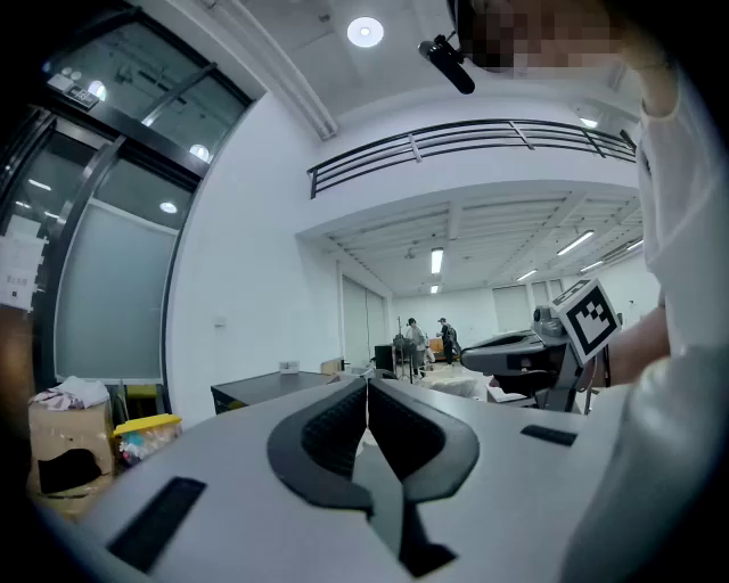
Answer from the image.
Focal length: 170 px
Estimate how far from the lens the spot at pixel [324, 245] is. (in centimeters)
The distance from the camera to the spot at pixel [324, 245] is 266 centimeters.
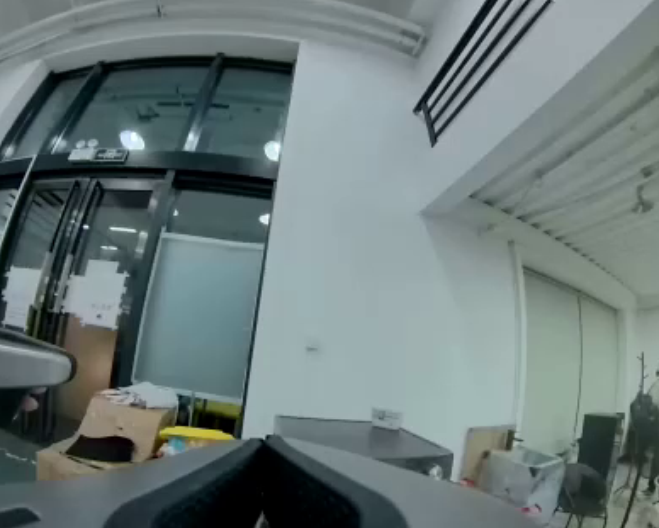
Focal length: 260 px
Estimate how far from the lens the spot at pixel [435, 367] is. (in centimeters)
The distance from the camera to the spot at pixel [435, 367] is 183 centimeters.
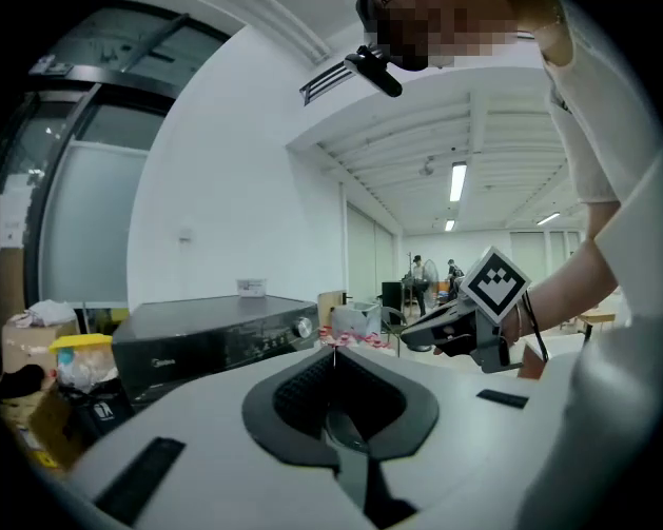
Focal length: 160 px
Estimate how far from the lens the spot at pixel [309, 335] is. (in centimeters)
The distance from the camera to the spot at pixel [309, 335] is 53 centimeters.
